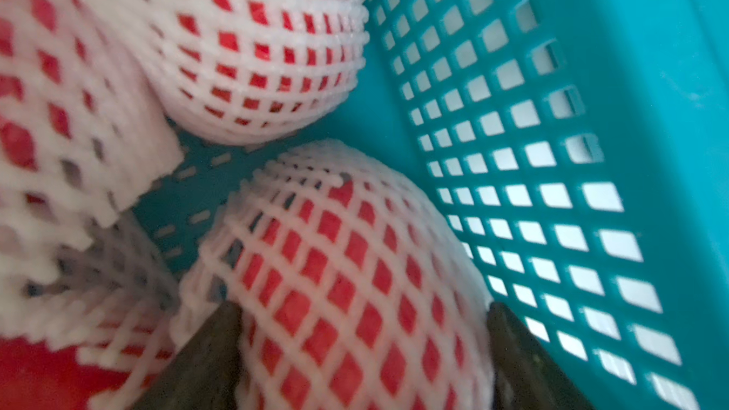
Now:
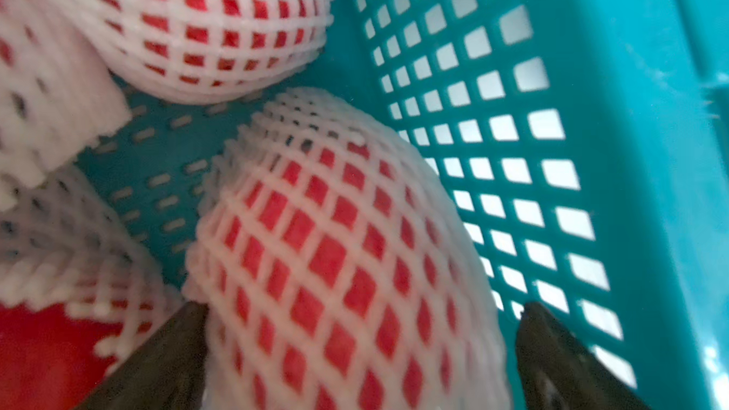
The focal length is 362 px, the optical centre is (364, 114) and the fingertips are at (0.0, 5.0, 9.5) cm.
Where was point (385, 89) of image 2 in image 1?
[415, 122]
